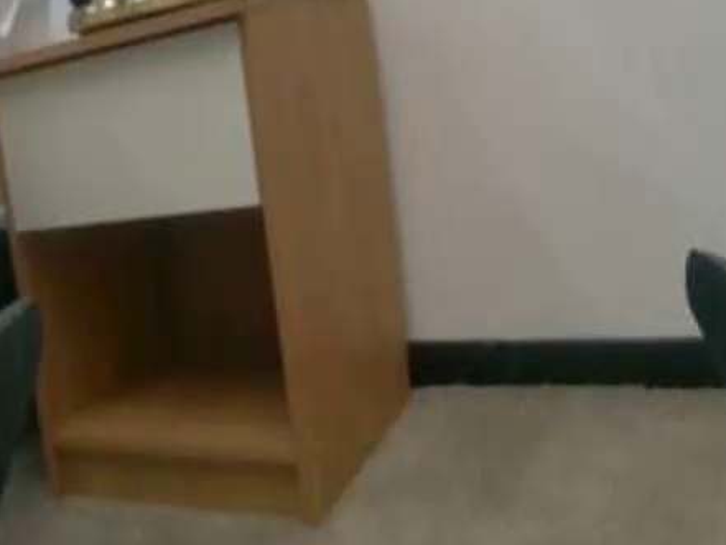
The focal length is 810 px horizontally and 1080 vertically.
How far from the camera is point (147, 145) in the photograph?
34.53 inches

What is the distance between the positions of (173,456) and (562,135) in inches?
22.27

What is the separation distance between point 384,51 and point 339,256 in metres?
0.252

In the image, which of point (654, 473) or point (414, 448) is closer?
point (654, 473)

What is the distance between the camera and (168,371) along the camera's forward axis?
1155 millimetres

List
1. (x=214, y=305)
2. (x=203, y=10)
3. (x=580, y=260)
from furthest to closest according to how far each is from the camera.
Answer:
(x=214, y=305) > (x=580, y=260) > (x=203, y=10)

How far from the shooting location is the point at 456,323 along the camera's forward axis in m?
1.142

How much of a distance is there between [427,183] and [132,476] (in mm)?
483

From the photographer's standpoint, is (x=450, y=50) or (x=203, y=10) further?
(x=450, y=50)

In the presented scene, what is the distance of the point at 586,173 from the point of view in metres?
1.034

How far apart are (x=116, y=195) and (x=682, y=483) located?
64.9cm

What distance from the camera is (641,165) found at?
1007 mm

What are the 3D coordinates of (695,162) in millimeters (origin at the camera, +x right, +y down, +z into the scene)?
(390, -99, 982)

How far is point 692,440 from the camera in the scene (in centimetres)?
93.1

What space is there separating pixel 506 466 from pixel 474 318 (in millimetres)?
220

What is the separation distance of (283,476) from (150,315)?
0.393 meters

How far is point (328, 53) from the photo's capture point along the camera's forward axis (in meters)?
0.967

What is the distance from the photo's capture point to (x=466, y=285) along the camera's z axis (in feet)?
3.696

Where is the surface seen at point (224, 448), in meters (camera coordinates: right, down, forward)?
(-0.162, 0.152, 0.940)

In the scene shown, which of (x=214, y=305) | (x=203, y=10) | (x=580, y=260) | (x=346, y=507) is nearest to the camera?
(x=203, y=10)

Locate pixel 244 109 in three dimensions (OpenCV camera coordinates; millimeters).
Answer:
(-123, -126, 821)

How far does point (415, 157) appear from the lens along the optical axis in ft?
3.665

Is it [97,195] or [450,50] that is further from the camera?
[450,50]
